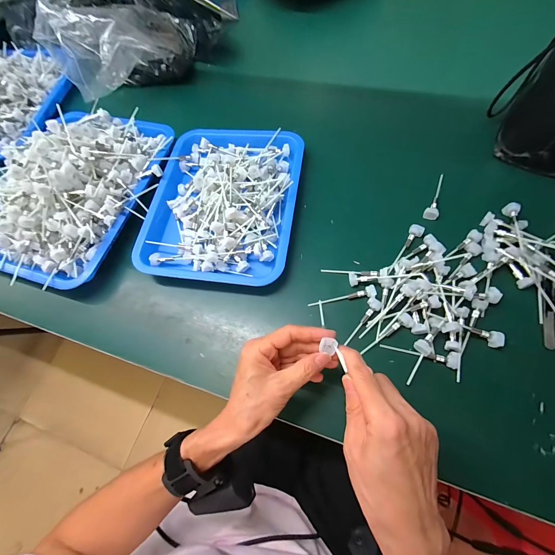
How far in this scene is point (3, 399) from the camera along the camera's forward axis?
3.657 feet

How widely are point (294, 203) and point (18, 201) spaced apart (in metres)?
0.409

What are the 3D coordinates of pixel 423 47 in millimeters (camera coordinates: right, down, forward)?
(407, -640, 790)

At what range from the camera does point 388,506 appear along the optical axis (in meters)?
0.193

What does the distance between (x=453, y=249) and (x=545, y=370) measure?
172 mm

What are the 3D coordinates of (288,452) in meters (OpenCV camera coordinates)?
(0.018, 0.283, 0.445)

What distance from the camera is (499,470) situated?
0.286m

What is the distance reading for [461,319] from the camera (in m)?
0.343

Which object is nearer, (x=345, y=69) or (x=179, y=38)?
(x=179, y=38)

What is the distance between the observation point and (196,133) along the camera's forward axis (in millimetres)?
503

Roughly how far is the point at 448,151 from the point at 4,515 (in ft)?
6.143

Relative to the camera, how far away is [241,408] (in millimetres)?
245

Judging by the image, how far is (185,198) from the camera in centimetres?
45.2

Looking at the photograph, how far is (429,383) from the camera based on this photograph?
1.049 feet

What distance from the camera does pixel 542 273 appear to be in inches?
13.98

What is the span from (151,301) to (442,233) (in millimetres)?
427

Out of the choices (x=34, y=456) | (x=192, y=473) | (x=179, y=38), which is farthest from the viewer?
(x=34, y=456)

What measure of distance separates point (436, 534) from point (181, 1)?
1.047 metres

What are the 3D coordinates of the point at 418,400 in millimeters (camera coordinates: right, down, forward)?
(158, 139, 311)

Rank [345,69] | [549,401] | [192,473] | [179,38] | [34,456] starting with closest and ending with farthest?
[192,473], [549,401], [179,38], [345,69], [34,456]

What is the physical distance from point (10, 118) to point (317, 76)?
2.623ft

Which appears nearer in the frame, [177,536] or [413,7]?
[177,536]

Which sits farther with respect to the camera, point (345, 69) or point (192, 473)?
point (345, 69)
